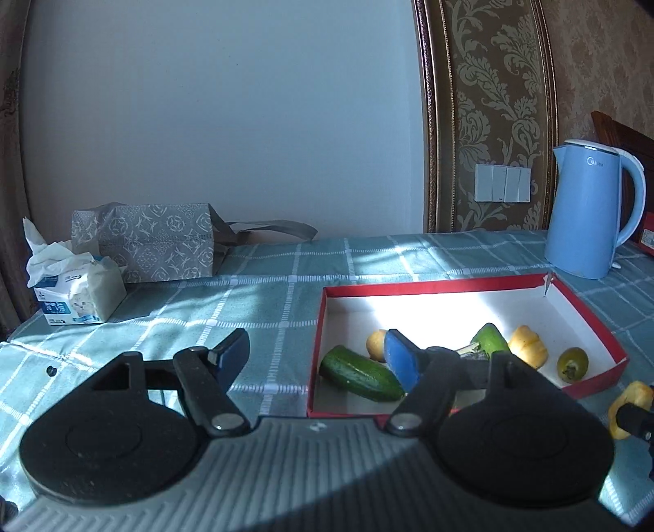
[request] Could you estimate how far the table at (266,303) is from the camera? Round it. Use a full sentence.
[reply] From the lens, the table at (266,303) is about 40 centimetres away.
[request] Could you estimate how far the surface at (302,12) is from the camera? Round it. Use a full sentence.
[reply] From the lens, the surface at (302,12) is about 53 centimetres away.
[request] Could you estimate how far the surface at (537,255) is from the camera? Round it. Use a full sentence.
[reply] From the lens, the surface at (537,255) is about 47 centimetres away.
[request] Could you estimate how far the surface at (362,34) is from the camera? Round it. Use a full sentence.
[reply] From the lens, the surface at (362,34) is about 55 centimetres away.
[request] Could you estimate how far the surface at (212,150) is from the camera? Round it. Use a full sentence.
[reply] From the lens, the surface at (212,150) is about 67 centimetres away.
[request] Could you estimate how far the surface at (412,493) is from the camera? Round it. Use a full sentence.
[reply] From the lens, the surface at (412,493) is about 4 centimetres away.
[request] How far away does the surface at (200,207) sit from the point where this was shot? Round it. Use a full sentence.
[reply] The distance from the camera to the surface at (200,207) is 43 centimetres.
